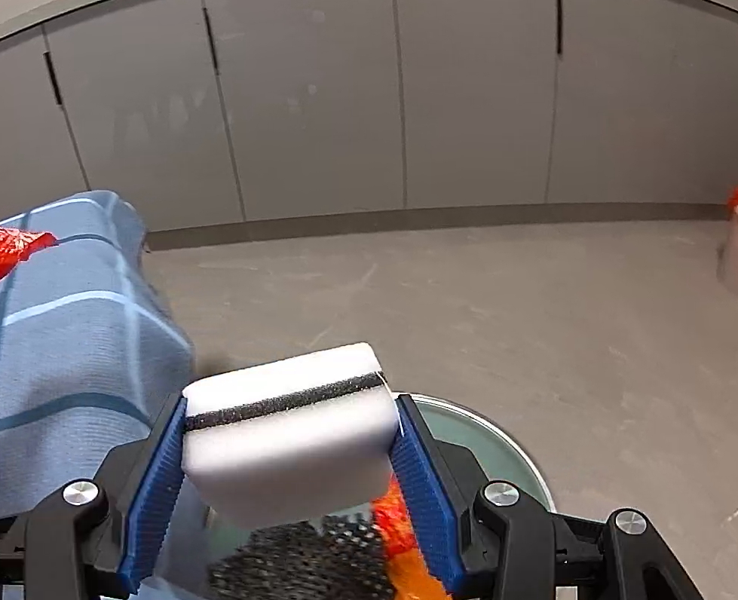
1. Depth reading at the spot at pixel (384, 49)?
93.9 cm
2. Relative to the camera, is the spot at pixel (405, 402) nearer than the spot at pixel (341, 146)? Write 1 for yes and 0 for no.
1
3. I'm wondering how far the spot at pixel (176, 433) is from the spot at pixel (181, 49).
105.8 cm
